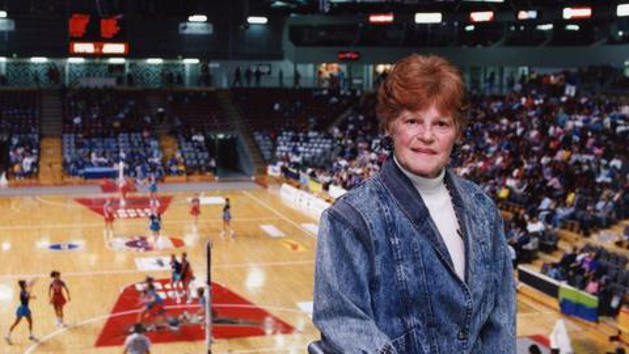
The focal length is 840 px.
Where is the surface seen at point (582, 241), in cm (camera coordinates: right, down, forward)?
(635, 154, 1985)

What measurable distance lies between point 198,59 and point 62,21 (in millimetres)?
7662

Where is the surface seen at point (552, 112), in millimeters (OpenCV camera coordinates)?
(8470, -2310, 29725)

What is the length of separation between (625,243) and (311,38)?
3138 cm

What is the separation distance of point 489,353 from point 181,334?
13.7 m

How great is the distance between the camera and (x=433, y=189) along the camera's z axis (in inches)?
85.5

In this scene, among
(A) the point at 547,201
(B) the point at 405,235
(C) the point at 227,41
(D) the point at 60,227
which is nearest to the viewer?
(B) the point at 405,235

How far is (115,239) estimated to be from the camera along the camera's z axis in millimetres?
24029

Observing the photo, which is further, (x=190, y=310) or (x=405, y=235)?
(x=190, y=310)

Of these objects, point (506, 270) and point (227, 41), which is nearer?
point (506, 270)

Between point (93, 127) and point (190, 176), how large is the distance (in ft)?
19.9

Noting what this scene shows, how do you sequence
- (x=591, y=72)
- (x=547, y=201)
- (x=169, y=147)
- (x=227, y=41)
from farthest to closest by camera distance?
(x=227, y=41) > (x=169, y=147) > (x=591, y=72) > (x=547, y=201)

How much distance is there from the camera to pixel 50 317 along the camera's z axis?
16.4 m

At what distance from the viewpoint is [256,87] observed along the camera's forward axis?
46592 mm

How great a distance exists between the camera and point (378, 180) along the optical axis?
211 centimetres

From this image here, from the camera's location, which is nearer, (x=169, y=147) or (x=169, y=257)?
(x=169, y=257)

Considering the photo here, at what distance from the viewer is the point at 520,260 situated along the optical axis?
19357 mm

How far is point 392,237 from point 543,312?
1571 centimetres

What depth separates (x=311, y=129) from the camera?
137 ft

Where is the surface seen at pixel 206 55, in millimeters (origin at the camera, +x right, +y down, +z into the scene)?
(-6139, -6884, 47435)

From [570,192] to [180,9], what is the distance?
1146 cm

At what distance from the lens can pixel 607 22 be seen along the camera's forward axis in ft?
120

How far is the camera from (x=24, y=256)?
21.6 m
